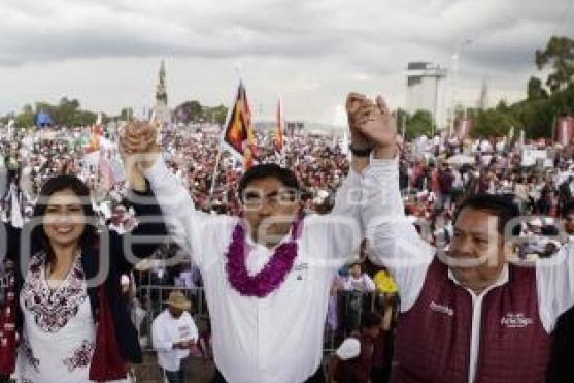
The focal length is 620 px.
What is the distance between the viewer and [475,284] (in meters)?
1.91

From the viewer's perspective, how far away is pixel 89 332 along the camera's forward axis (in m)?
2.09

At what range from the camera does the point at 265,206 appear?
212 centimetres

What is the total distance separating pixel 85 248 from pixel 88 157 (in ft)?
36.5

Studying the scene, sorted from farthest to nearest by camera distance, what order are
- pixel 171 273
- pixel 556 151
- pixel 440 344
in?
1. pixel 556 151
2. pixel 171 273
3. pixel 440 344

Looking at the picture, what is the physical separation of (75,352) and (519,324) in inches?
56.0

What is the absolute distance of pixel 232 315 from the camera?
2063 millimetres

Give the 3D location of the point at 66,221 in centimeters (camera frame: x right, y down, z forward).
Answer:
(-77, 10, 209)

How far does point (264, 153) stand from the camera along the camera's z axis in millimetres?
25788

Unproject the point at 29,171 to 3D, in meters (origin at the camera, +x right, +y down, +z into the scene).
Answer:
(-7.37, -0.57, 17.14)

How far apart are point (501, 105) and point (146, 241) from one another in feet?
209

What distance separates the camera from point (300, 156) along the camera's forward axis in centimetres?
2719

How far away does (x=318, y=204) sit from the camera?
1151 centimetres

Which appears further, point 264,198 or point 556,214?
point 556,214

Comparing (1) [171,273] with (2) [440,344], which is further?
(1) [171,273]

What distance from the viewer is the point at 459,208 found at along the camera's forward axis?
79.6 inches

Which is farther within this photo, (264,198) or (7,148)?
(7,148)

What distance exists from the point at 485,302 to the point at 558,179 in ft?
55.5

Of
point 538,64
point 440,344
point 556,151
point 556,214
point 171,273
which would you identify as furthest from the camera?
point 538,64

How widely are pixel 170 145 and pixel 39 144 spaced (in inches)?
280

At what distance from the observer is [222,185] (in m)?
18.1

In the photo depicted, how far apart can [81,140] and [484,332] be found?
25566mm

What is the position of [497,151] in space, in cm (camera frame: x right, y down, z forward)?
(902, -172, 2766)
